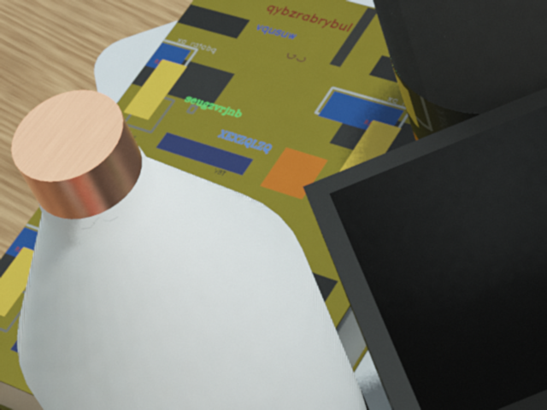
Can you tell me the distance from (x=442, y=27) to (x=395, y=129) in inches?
7.84

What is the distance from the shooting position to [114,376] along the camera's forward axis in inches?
18.66

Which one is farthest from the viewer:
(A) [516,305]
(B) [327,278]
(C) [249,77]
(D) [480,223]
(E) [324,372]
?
(C) [249,77]

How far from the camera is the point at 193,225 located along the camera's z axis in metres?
0.470

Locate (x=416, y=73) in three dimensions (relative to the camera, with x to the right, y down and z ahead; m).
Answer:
(0.051, -0.047, 0.624)

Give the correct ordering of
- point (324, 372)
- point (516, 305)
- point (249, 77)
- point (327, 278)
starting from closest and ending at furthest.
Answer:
point (324, 372)
point (516, 305)
point (327, 278)
point (249, 77)

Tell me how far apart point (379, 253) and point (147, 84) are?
0.251 metres

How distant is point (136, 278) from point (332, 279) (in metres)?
0.292

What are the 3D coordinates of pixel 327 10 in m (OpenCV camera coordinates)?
(0.026, -0.094, 0.847)

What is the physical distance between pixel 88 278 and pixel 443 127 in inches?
8.48

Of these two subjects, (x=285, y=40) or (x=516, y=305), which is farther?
(x=285, y=40)

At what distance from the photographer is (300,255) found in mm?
504

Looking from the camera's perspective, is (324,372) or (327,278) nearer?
(324,372)

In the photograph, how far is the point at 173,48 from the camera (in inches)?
33.79

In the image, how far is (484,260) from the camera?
651 mm

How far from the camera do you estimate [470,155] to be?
606mm

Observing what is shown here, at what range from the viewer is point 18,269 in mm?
797

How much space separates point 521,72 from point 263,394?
178mm

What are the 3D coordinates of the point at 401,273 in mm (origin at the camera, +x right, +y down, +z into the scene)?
(47, 25, 642)

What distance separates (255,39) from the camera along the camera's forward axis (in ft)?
2.780

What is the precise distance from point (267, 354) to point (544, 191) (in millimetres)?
185

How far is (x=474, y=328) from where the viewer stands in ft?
2.229

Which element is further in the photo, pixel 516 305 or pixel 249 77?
pixel 249 77
